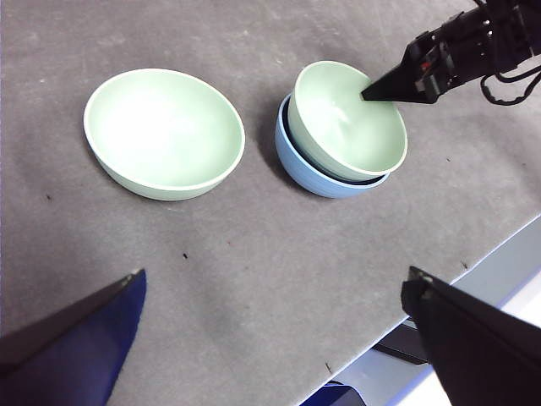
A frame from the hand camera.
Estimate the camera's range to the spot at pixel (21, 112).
36.7 centimeters
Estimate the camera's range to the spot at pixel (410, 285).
12.9 centimeters
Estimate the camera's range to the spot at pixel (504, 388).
8.5 centimeters
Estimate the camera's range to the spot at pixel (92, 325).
9.8 centimeters
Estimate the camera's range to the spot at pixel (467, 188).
53.7 centimeters
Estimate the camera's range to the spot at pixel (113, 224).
34.3 centimeters
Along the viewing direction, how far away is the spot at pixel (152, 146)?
38.9 centimeters
